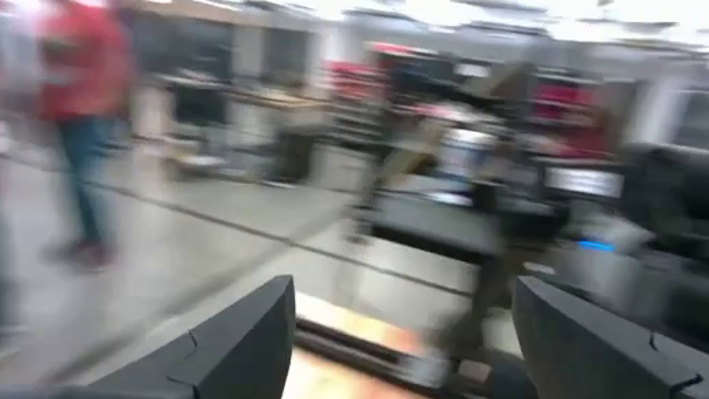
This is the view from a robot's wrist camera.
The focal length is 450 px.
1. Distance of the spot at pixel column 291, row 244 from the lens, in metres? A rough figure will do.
3.63 m.
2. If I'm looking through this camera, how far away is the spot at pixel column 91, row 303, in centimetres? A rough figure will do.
246 cm.
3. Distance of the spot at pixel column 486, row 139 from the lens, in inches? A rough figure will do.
59 in.
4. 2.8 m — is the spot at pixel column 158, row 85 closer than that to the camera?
No.
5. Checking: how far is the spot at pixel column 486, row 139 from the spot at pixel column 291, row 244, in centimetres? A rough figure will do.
241 cm.
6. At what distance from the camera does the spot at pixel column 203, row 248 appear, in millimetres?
3311 mm.
